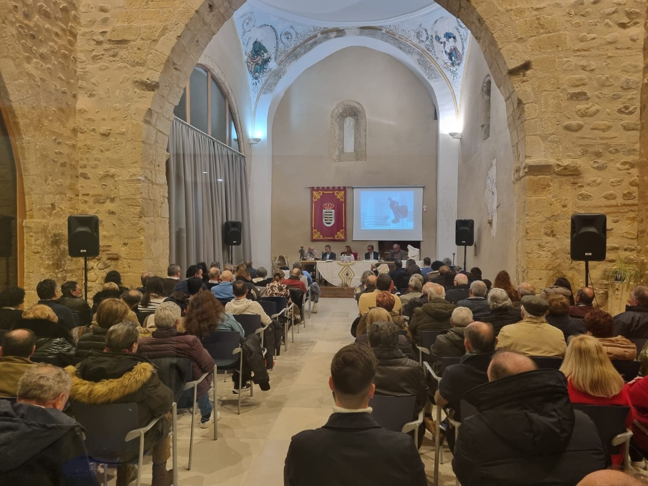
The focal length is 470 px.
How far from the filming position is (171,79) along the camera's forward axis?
5.92 m

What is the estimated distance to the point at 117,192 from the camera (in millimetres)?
5758

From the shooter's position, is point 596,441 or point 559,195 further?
point 559,195

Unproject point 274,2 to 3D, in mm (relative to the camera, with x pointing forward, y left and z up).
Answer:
(11688, 1224, 5938)

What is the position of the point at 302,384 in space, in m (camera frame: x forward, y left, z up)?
(4.62, 0.21, -1.38)

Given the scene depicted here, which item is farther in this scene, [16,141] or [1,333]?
[16,141]

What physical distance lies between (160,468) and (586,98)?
5266 mm

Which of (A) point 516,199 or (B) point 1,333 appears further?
(A) point 516,199

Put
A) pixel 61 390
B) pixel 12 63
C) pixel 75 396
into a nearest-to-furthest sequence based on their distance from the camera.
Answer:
pixel 61 390 → pixel 75 396 → pixel 12 63

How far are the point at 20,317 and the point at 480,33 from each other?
550 centimetres

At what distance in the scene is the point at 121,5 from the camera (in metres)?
5.73

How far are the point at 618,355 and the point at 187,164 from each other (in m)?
8.40

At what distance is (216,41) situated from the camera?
435 inches

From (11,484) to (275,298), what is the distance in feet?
13.9

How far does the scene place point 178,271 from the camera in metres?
5.82

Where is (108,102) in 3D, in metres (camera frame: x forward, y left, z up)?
(5.78, 2.63, 1.72)

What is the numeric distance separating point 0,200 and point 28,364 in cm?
365

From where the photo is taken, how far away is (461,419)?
92.6 inches

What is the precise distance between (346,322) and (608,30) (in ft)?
17.7

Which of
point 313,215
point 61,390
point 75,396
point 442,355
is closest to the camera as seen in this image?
point 61,390

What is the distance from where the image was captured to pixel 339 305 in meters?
10.1

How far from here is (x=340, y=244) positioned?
14.5 metres

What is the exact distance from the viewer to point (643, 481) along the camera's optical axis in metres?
0.96
